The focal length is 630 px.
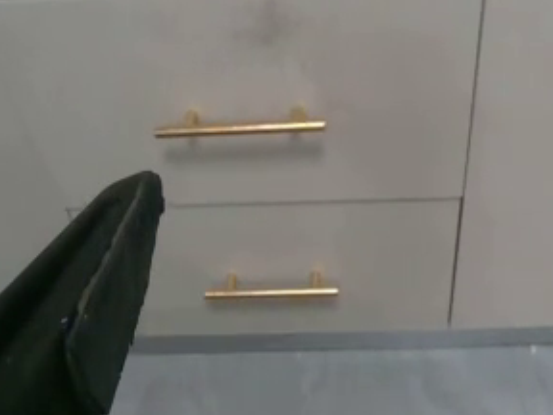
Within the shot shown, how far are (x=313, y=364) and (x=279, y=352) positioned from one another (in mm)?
53

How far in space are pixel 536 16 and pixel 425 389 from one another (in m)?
0.486

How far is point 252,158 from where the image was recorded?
655 millimetres

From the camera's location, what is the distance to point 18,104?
63.5 cm

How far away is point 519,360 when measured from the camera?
79.3cm

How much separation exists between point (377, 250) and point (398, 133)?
0.585 ft

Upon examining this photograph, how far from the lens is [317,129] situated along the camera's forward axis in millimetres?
596

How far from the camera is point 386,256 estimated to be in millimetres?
750

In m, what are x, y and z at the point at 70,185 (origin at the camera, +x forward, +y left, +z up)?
(0.709, 0.218, 0.024)

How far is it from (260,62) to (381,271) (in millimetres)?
328

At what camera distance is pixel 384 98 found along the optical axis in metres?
0.584

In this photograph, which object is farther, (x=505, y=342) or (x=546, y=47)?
(x=505, y=342)

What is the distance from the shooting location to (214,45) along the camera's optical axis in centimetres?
56.3

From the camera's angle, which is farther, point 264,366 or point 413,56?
point 264,366

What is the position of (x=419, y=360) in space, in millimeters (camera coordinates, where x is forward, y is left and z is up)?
(815, -190, -202)

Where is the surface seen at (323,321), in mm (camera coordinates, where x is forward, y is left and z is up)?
(838, -65, -152)

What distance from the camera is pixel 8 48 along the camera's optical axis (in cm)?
58.9

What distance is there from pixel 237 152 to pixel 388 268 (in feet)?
0.821

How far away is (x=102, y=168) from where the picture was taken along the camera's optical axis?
0.685 metres

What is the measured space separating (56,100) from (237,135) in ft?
0.563
